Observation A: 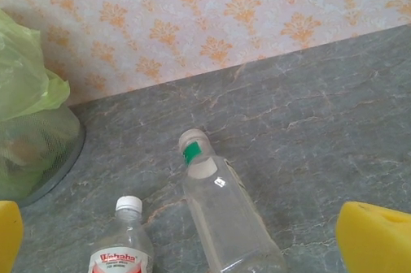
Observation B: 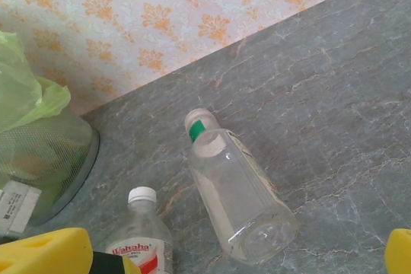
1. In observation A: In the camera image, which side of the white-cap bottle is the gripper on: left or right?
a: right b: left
a
